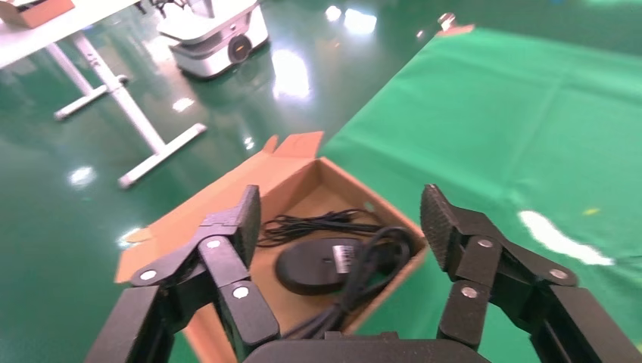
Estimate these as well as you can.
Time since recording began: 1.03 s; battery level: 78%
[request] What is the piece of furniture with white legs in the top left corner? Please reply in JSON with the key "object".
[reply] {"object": "table"}
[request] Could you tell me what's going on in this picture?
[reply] A black two-fingered gripper is held over an open brown box containing a black device and coiled black cables, with a green cloth to the right and a shiny green floor around it.
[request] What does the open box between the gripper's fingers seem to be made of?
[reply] Brown cardboard
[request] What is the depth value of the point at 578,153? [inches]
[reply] 17.2
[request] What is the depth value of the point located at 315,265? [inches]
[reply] 14.3
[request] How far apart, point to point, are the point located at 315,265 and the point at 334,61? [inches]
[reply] 79.0
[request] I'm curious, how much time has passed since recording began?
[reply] 1.03 s have passed since recording began.
